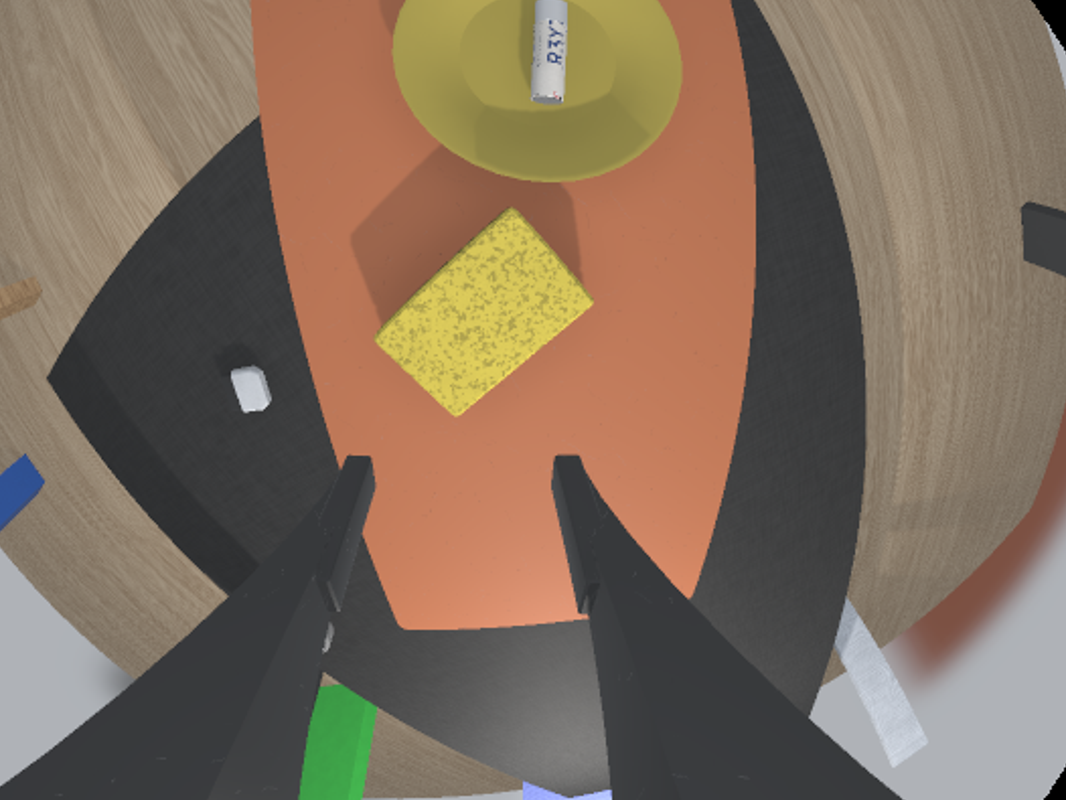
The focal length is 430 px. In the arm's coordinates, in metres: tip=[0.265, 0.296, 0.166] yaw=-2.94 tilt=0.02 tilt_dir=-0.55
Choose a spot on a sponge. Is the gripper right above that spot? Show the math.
Sponge: at (483, 312)
Where the gripper would land: (474, 316)
Gap right in the image ~ 0.005 m
Gap up in the image ~ 0.002 m
Image right, in the arm's axes = (cos(yaw), sin(yaw)) = (cos(-2.94), sin(-2.94)) = (-0.980, -0.200)
Image up, in the arm's axes = (-sin(yaw), cos(yaw)) = (0.200, -0.980)
Move = gap right * image right + gap up * image up = 0.005 * (-0.980, -0.200) + 0.002 * (0.200, -0.980) = (-0.004, -0.003) m
New position = tip + move = (0.265, 0.296) + (-0.004, -0.003) = (0.261, 0.293) m
Distance to move = sqrt((-0.004)**2 + (-0.003)**2) = 0.005 m
Lined up (within 0.02 m)? 0.005 < 0.02, so yes
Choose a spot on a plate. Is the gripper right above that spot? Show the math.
Plate: at (491, 59)
Where the gripper would land: (474, 316)
Gap right in the image ~ 0.012 m
Gap up in the image ~ 0.153 m
Image right, in the arm's axes = (cos(yaw), sin(yaw)) = (cos(-2.94), sin(-2.94)) = (-0.980, -0.200)
Image up, in the arm's axes = (-sin(yaw), cos(yaw)) = (0.200, -0.980)
Move = gap right * image right + gap up * image up = 0.012 * (-0.980, -0.200) + 0.153 * (0.200, -0.980) = (0.019, -0.152) m
New position = tip + move = (0.265, 0.296) + (0.019, -0.152) = (0.284, 0.144) m
Distance to move = sqrt(0.019**2 + (-0.152)**2) = 0.153 m
Lined up (within 0.02 m)? 0.153 >= 0.02, so no
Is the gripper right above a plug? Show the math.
Plug: at (246, 389)
Where the gripper would land: (474, 316)
Gap right in the image ~ -0.165 m
Gap up in the image ~ -0.052 m
Image right, in the arm's axes = (cos(yaw), sin(yaw)) = (cos(-2.94), sin(-2.94)) = (-0.980, -0.200)
Image up, in the arm's axes = (-sin(yaw), cos(yaw)) = (0.200, -0.980)
Move = gap right * image right + gap up * image up = -0.165 * (-0.980, -0.200) + (-0.052) * (0.200, -0.980) = (0.151, 0.084) m
New position = tip + move = (0.265, 0.296) + (0.151, 0.084) = (0.416, 0.380) m
Distance to move = sqrt(0.151**2 + 0.084**2) = 0.173 m
Lined up (within 0.02 m)? 0.173 >= 0.02, so no
